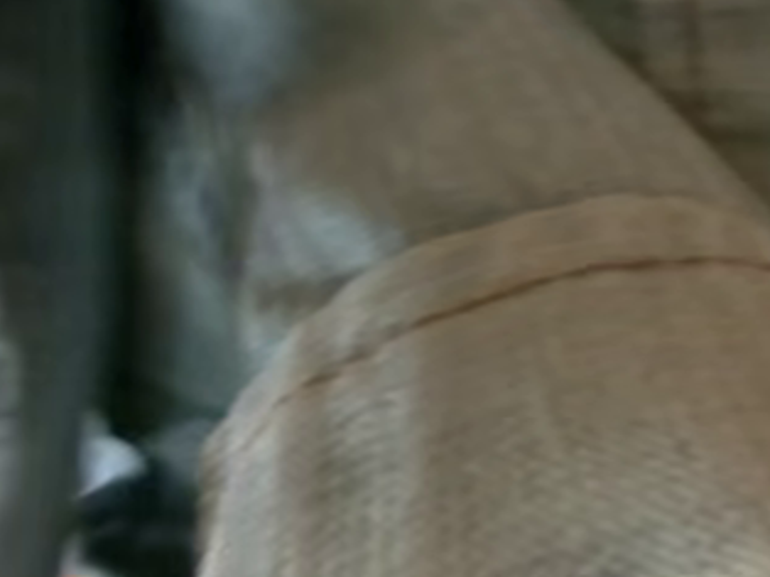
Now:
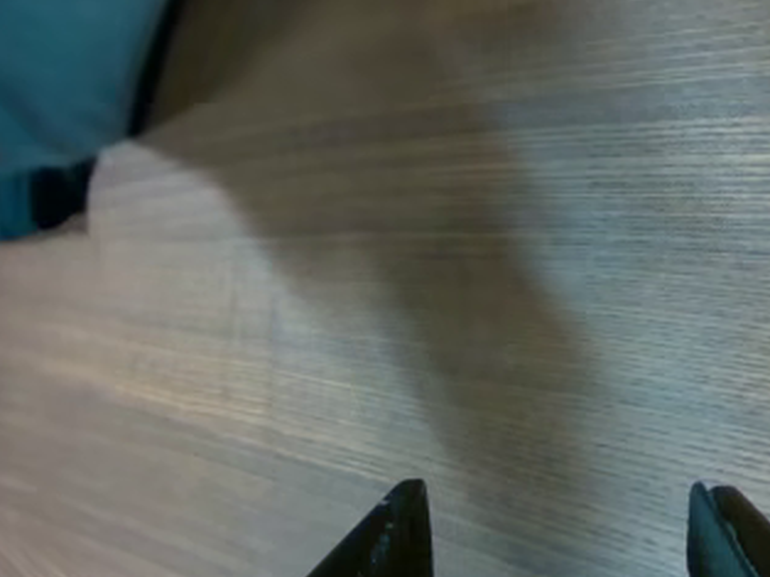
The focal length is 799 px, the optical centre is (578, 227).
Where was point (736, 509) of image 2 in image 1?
on the gripper
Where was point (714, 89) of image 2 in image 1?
out of view
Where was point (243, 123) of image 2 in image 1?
out of view
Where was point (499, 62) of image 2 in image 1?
out of view
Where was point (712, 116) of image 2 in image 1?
out of view
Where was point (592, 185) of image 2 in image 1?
out of view
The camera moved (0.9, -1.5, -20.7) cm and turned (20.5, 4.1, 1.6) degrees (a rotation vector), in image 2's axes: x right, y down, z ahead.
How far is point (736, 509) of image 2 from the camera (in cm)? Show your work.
Match in image 1: it moves with the camera, so can't triangulate
Depth by eye ≈ 8.2 cm
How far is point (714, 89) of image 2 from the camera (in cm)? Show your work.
Match in image 1: out of view, so can't triangulate
Depth by eye ≈ 27.2 cm
